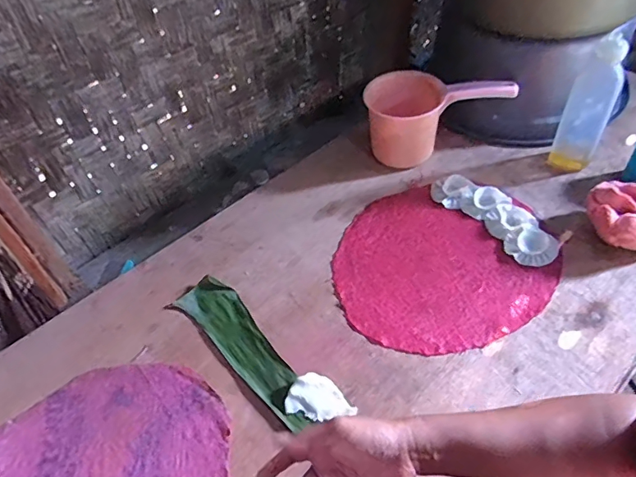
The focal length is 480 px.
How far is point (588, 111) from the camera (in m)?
0.737
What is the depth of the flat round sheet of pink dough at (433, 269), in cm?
74.4
